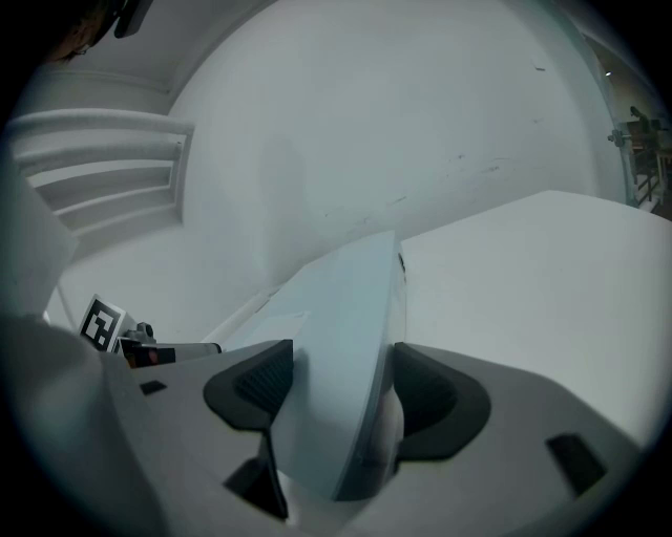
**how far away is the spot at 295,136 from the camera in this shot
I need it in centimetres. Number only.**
51.8

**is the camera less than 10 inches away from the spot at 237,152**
No

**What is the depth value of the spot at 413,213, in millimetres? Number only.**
542

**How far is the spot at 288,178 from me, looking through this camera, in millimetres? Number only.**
597

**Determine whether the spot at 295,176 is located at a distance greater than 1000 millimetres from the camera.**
No

